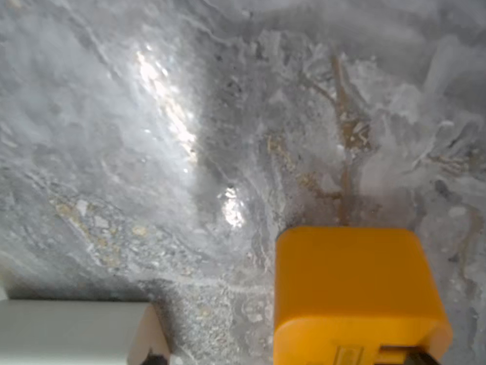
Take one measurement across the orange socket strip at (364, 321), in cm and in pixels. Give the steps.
Real span ≈ 4.3 cm
Edges: (274, 321), (448, 321)
Span in the image = 448 - 274 = 174 px
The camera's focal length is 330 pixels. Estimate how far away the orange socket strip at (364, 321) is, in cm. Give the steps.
Depth = focal length × real span / span in the image = 330 × 4.3 / 174 = 8.2 cm
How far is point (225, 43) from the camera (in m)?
0.075
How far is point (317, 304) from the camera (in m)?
0.082
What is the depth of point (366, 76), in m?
0.079
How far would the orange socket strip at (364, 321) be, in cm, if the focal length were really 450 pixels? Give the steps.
Depth = focal length × real span / span in the image = 450 × 4.3 / 174 = 11.1 cm
